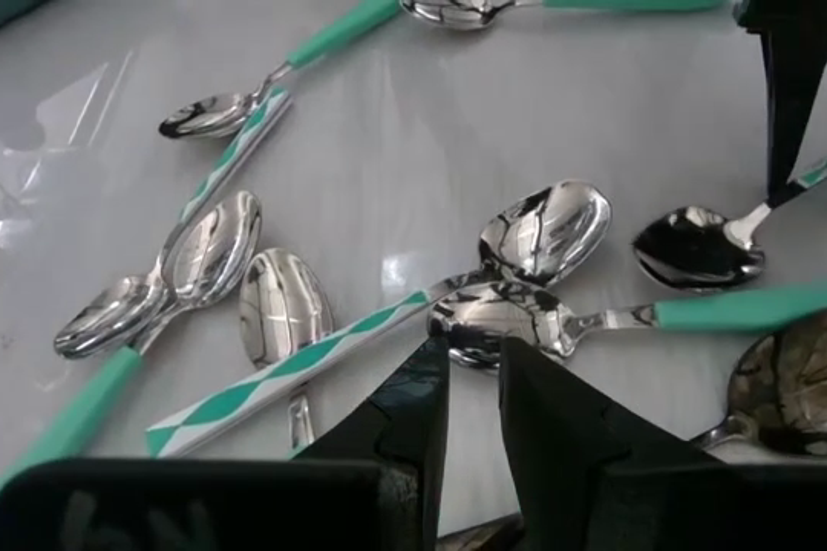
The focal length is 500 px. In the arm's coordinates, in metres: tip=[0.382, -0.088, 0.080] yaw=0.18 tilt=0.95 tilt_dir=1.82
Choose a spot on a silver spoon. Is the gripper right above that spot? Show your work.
Silver spoon: at (700, 254)
Going straight down, the gripper lands at: (476, 461)
Gap right in the image ≈ 0.088 m
Gap up in the image ≈ 0.067 m
Image right, in the arm's axes = (cos(yaw), sin(yaw)) = (cos(0.18), sin(0.18)) = (0.984, 0.179)
Image up, in the arm's axes = (-sin(yaw), cos(yaw)) = (-0.179, 0.984)
Move = gap right * image right + gap up * image up = 0.088 * (0.984, 0.179) + 0.067 * (-0.179, 0.984) = (0.075, 0.082) m
New position = tip + move = (0.382, -0.088) + (0.075, 0.082) = (0.457, -0.006) m
Length of the move = sqrt(0.075^2 + 0.082^2) = 0.111 m
Lined up (within 0.02 m)? 0.111 >= 0.02, so no
